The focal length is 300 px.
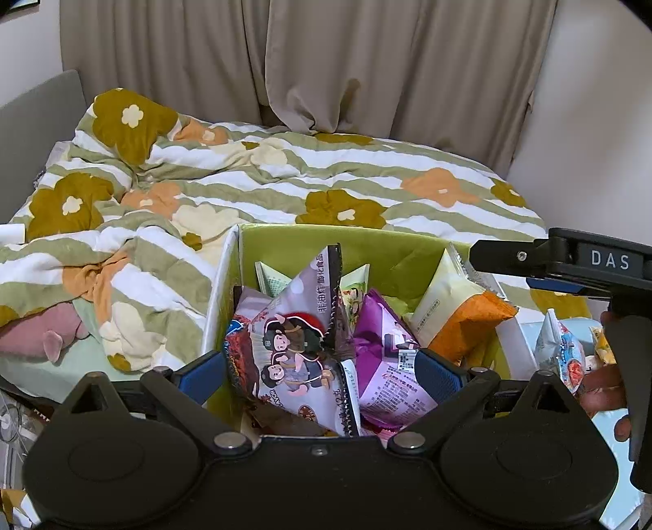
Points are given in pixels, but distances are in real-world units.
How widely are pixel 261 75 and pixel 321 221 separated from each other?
701 mm

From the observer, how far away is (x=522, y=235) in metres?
0.843

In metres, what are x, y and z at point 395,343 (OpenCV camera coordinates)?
(0.058, 0.046, 0.227)

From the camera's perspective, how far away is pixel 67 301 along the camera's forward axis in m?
0.457

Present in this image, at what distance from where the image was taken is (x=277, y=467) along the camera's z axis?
0.052 m

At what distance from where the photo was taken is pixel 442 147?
125.5cm

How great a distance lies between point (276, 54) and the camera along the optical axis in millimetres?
846

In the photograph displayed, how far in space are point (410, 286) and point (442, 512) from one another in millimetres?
290

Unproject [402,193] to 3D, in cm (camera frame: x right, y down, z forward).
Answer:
(25.3, -27.4, 87.9)

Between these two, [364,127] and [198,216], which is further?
[364,127]

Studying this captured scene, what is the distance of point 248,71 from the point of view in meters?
0.959

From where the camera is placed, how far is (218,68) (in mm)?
945

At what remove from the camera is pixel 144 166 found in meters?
0.776

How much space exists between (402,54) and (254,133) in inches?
26.93

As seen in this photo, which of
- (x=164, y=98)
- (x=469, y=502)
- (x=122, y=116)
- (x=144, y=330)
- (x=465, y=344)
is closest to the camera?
(x=469, y=502)

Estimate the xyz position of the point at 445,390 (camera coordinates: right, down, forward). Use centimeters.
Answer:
(4.9, 4.2, 10.6)

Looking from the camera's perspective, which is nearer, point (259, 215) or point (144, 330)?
point (144, 330)

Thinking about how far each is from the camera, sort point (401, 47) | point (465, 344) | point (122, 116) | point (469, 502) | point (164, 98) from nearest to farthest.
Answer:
point (469, 502) < point (465, 344) < point (122, 116) < point (401, 47) < point (164, 98)

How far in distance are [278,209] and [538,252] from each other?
2.346 ft

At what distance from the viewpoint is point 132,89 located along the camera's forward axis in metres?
0.912

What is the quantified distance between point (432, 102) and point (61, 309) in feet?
4.873

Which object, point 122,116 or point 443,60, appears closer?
point 122,116

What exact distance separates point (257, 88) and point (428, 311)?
3.801 ft
